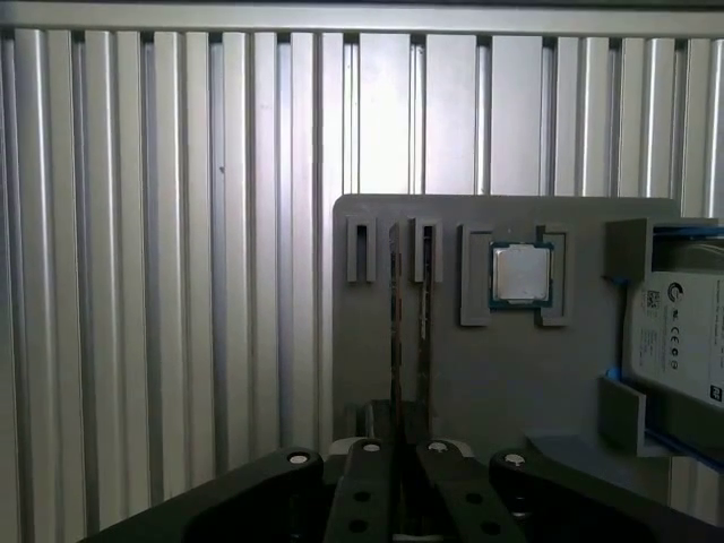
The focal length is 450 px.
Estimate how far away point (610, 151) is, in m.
0.27
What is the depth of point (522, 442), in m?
0.27
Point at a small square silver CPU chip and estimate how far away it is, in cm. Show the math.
Location: (522, 265)
Edge pixels: (521, 243), (521, 306)
Size in pixels = 306 - 243 = 63 px
True size ≈ 3.5 cm
Distance from the camera = focal length · true size / size in pixels = 450 · 3.5 / 63 = 25.0 cm
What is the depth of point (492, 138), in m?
0.26
